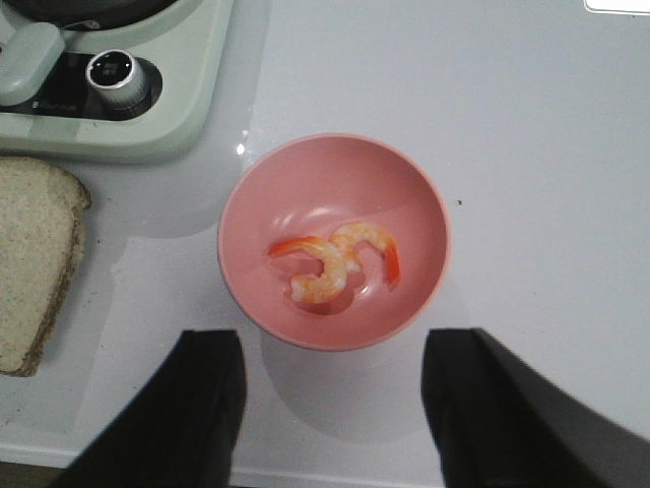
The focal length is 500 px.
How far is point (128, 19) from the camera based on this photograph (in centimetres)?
35.4

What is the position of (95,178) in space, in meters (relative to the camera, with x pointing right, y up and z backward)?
(-0.170, 0.041, -0.379)

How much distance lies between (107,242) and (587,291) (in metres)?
0.33

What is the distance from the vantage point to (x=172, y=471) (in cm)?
7.3

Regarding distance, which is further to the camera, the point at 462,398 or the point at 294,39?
the point at 294,39

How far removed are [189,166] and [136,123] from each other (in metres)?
0.06

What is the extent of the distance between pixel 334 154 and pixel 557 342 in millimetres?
186

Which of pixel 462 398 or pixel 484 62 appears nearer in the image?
pixel 462 398

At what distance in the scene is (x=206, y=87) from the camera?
1.140 ft

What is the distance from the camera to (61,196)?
1.098ft

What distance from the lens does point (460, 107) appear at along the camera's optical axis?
390 millimetres

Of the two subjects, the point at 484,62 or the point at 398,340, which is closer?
the point at 398,340

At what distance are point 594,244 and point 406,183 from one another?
0.14m

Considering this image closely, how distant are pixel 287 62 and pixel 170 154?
5.22 inches

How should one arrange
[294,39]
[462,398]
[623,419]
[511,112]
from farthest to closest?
[294,39], [511,112], [623,419], [462,398]

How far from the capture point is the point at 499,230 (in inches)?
13.82

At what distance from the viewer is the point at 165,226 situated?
36.3 cm

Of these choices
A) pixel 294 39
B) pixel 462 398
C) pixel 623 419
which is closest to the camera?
pixel 462 398

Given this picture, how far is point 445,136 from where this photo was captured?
0.38 meters

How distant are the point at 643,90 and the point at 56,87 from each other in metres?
0.43

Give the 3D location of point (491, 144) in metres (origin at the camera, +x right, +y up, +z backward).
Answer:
(0.127, 0.065, -0.376)

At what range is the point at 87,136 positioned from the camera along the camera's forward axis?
0.32 metres

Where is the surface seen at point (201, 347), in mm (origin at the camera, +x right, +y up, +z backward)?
(-25, -24, -103)
